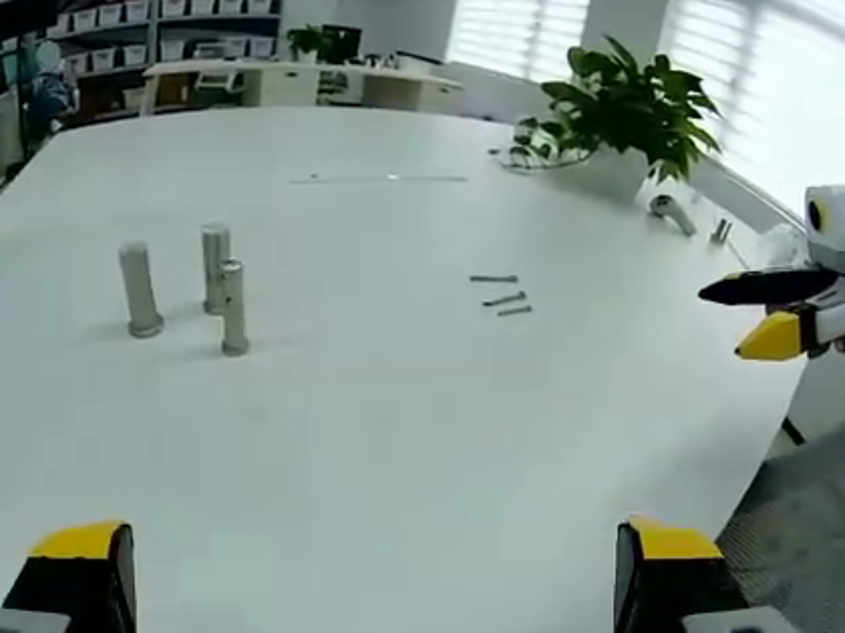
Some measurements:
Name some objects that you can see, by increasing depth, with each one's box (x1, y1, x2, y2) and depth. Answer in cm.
1. metal cylinder: [119, 243, 163, 338]; 23.6 cm
2. metal cylinder: [201, 223, 231, 315]; 26.3 cm
3. metal cylinder: [221, 259, 249, 356]; 26.6 cm
4. green potted plant: [509, 36, 720, 201]; 65.7 cm
5. green potted plant: [286, 24, 330, 64]; 269.5 cm
6. black monitor: [322, 24, 362, 64]; 299.9 cm
7. white storage bin: [159, 40, 185, 62]; 357.0 cm

